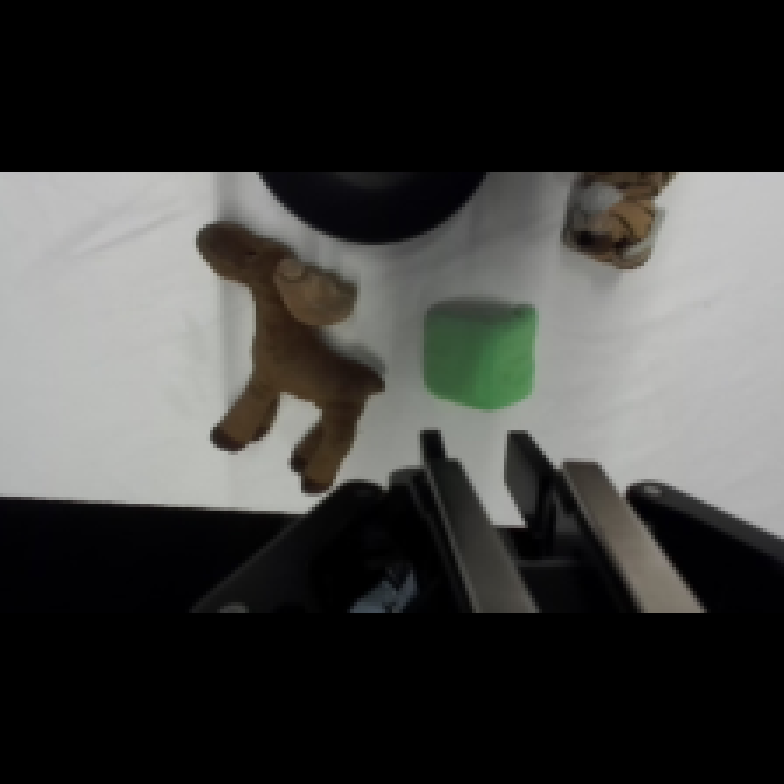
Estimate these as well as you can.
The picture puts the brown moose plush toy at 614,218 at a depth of 0.304 m.
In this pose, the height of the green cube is 0.043 m.
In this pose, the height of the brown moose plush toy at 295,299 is 0.064 m.
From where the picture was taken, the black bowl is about 0.324 m away.
